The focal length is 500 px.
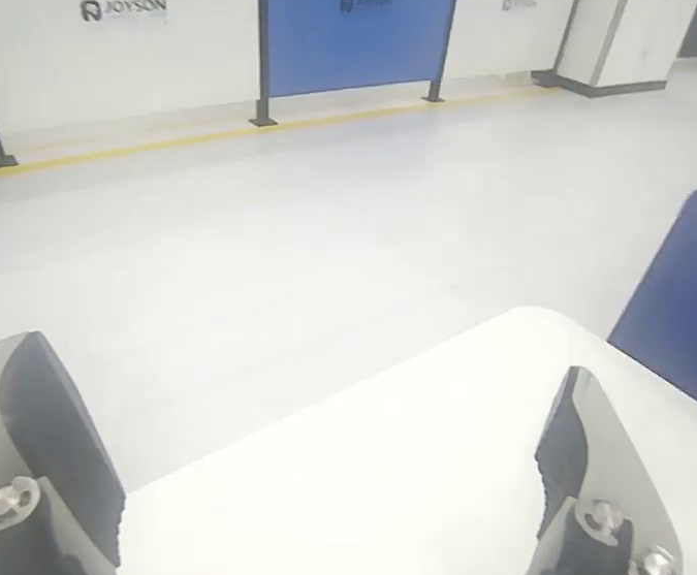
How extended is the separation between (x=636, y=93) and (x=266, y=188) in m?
3.922

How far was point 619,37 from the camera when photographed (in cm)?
418.1

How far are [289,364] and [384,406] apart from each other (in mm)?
1005

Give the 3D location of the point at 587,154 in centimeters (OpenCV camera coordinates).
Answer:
(146.5, -81.3, 319.0)

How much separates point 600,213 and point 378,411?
2418 millimetres

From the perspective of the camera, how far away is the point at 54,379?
0.099m

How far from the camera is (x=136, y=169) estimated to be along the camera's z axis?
97.38 inches

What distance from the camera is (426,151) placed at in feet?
9.903

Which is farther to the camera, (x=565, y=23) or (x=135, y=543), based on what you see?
(x=565, y=23)

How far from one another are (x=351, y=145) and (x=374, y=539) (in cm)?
284.7

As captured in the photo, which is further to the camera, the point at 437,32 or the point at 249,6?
the point at 437,32

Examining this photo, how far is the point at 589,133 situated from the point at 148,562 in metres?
3.920

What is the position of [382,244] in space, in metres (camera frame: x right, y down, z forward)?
(0.138, -0.174, 2.073)

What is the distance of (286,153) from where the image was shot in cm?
282.7

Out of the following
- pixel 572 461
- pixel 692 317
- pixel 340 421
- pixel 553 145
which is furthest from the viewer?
pixel 553 145

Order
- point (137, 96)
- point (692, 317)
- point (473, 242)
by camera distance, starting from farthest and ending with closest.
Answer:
point (137, 96) → point (473, 242) → point (692, 317)

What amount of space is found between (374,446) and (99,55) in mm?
2727

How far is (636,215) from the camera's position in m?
2.516

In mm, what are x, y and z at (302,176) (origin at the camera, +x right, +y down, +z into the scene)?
(-237, -561, 2586)

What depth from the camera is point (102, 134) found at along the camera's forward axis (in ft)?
8.857

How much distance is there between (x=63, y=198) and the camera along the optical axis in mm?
2174

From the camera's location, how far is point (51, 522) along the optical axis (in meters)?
0.070

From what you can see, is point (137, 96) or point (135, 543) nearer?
point (135, 543)
